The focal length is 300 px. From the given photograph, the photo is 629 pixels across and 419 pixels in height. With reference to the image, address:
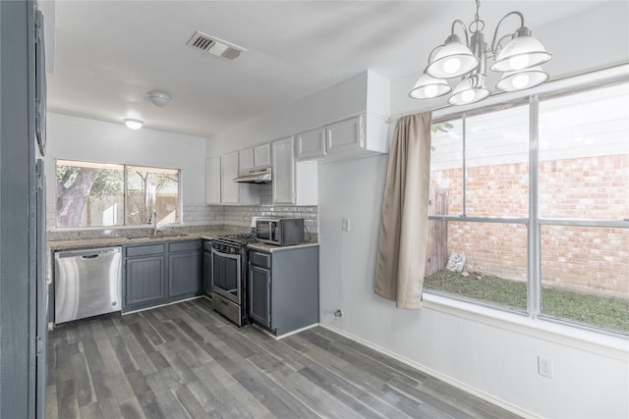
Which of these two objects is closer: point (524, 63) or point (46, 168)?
point (524, 63)

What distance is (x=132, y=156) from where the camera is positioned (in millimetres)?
4383

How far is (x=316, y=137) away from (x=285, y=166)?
60 centimetres

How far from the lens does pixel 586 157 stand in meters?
1.85

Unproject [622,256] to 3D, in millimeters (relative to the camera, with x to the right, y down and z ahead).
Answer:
(1791, 274, 1740)

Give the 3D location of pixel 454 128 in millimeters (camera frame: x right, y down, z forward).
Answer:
(1148, -669, 2455)

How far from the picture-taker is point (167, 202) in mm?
4793

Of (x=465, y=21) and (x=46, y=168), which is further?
(x=46, y=168)

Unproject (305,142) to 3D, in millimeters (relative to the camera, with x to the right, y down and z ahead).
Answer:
(-101, -722, 3234)

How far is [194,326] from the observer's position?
11.1 feet

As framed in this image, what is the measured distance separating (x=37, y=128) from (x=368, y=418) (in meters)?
2.25

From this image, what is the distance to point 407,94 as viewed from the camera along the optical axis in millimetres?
2621

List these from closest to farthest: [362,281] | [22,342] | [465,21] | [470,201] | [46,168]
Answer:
[22,342], [465,21], [470,201], [362,281], [46,168]

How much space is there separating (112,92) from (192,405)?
3014mm

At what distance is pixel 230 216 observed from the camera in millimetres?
5125

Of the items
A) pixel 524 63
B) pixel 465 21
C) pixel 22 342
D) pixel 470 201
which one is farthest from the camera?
pixel 470 201

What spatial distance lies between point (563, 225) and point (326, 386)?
1984 millimetres

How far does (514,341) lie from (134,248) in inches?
160

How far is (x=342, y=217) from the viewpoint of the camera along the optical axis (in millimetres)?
3182

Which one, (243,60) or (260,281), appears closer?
(243,60)

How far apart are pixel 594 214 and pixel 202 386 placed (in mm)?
2904

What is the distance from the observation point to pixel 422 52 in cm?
228

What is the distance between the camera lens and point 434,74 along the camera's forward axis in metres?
1.33
